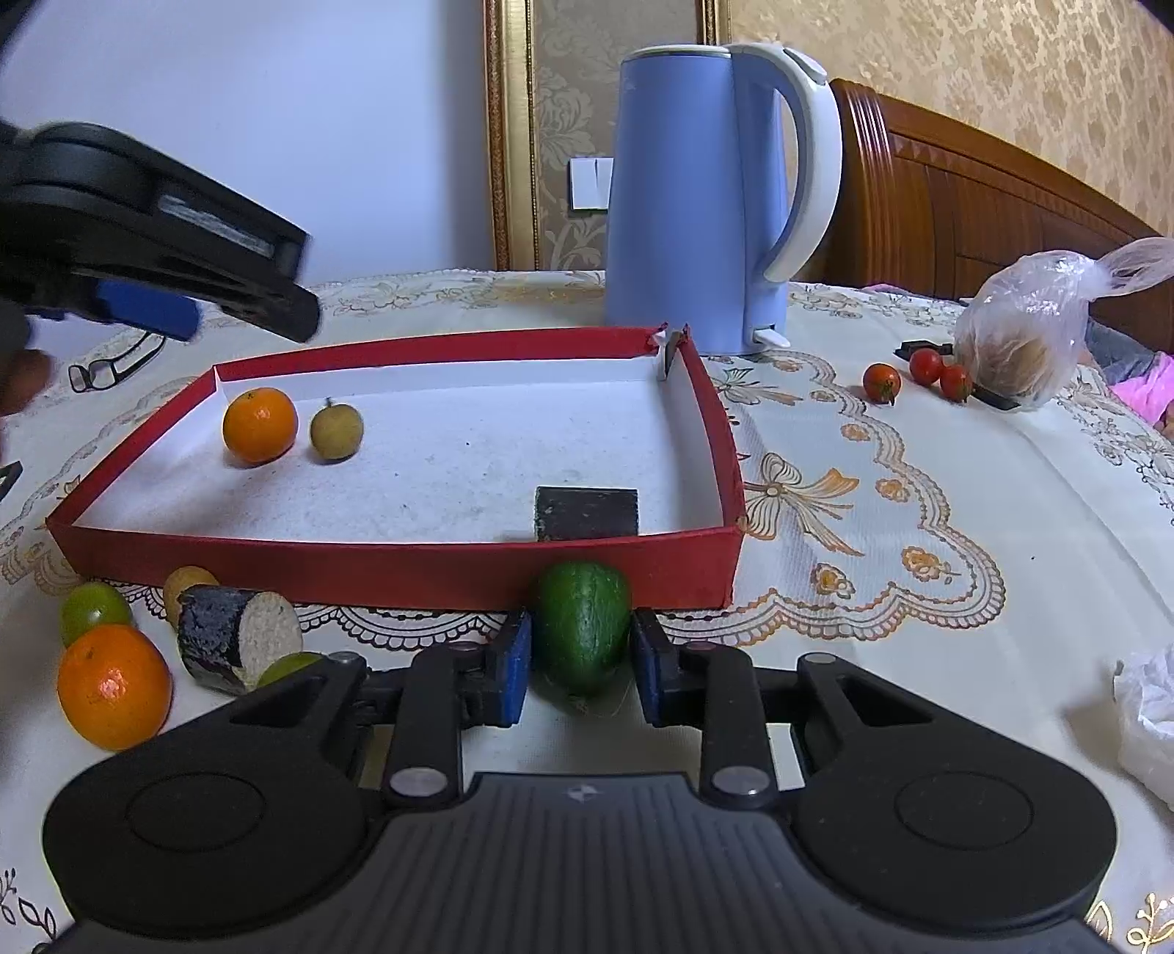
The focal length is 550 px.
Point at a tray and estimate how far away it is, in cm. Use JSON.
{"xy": [425, 521], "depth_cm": 22.7}
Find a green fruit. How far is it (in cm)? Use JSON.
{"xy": [585, 601], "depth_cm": 15.2}
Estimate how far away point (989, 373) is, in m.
0.318
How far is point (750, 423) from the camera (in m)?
0.295
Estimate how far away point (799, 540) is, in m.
0.212
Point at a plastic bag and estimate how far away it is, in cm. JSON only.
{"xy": [1021, 332], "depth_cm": 27.8}
